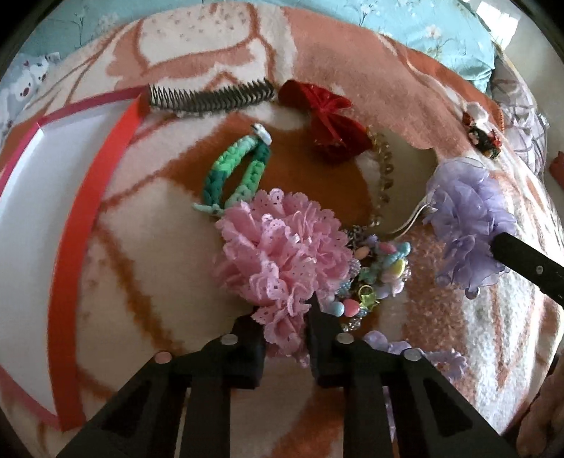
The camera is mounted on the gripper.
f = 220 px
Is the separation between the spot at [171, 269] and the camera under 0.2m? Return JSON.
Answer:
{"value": true}
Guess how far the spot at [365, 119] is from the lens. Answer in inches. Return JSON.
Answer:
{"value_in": 8.5}
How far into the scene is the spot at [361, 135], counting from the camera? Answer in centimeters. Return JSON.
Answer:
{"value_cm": 18.7}
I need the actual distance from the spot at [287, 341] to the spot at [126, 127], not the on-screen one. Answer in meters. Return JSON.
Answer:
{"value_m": 0.195}
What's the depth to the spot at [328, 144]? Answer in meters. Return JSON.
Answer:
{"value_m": 0.173}
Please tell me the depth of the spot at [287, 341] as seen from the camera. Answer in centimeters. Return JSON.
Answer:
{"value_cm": 8.6}
